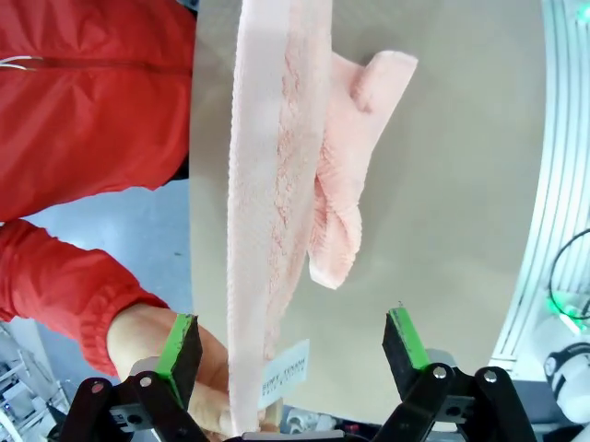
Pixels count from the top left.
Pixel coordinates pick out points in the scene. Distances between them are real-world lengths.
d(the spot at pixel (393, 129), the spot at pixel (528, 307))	20 inches
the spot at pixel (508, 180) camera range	17 inches
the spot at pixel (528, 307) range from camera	24 inches
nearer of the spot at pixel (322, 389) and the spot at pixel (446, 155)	the spot at pixel (446, 155)
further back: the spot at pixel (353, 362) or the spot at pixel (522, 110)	the spot at pixel (353, 362)
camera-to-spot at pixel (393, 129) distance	19 inches
